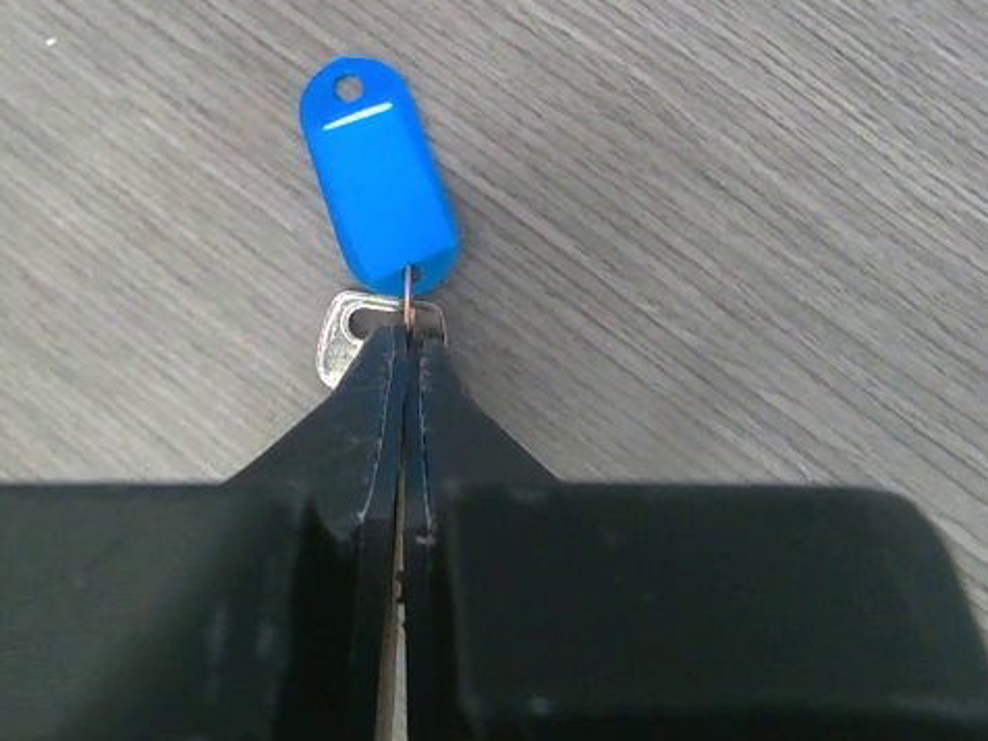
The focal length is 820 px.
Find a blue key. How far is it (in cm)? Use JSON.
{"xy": [376, 200], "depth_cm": 15.5}
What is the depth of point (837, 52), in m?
0.161
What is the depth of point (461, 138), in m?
0.162
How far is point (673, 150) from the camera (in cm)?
16.0
